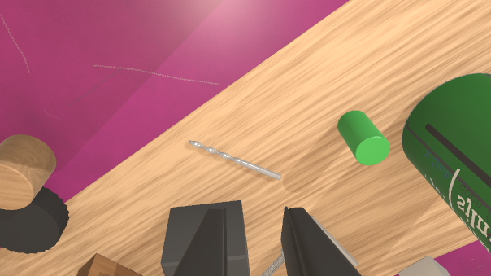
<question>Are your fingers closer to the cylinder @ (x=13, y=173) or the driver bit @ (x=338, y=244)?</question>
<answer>The nearer one: the cylinder.</answer>
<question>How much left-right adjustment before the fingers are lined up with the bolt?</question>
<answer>I'd say 2.6 cm right.</answer>
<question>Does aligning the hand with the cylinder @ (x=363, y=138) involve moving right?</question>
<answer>Yep.</answer>
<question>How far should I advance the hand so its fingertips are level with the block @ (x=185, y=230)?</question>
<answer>It's 6.6 cm.</answer>
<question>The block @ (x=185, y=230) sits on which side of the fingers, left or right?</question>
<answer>Looks like left.</answer>
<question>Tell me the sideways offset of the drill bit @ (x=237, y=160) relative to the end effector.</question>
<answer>0.2 cm left.</answer>
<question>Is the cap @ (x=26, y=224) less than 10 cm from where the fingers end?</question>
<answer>Nope.</answer>
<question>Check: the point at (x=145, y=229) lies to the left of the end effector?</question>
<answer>Yep.</answer>
